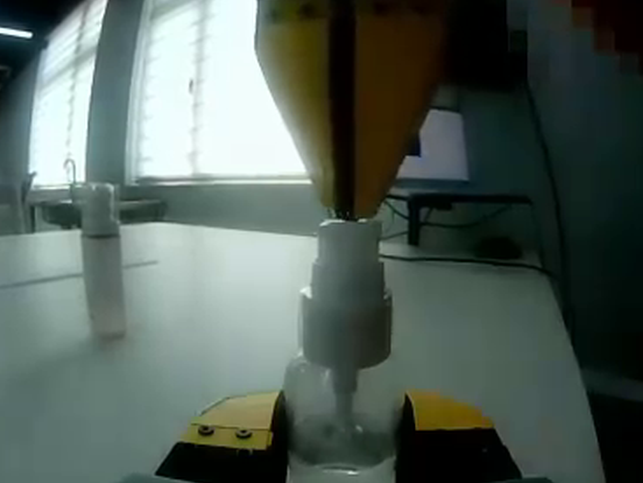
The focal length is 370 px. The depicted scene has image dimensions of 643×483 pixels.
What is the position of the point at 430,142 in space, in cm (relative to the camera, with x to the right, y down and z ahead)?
(30.6, -27.8, 99.4)

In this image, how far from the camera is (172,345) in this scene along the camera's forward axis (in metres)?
0.259

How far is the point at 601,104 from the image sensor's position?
0.789 meters

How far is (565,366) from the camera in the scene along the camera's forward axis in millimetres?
209

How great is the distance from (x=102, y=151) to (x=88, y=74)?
2.902 ft

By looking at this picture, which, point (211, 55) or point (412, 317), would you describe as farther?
point (211, 55)

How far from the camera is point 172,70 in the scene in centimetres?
185.5

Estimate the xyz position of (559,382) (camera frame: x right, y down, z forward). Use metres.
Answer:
(0.151, 0.091, 0.190)

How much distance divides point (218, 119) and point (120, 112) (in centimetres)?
96.2

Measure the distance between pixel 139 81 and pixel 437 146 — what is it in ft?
6.430

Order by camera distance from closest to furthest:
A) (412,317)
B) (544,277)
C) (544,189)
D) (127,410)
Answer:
1. (127,410)
2. (412,317)
3. (544,277)
4. (544,189)

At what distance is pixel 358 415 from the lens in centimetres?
8.3

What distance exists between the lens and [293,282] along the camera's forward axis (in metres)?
0.462

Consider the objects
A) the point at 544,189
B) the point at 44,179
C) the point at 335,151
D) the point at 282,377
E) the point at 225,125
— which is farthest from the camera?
the point at 44,179

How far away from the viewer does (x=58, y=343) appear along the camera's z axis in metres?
0.230

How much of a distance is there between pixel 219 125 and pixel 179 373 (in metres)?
1.652

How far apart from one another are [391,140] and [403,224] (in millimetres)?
1124

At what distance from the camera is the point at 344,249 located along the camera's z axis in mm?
80

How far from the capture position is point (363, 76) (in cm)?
7.6

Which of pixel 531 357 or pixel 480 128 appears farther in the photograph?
pixel 480 128

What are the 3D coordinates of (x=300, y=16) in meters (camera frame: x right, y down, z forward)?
(-0.005, -0.053, 0.076)

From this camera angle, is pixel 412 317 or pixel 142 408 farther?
pixel 412 317

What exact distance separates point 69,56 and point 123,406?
3.891 m
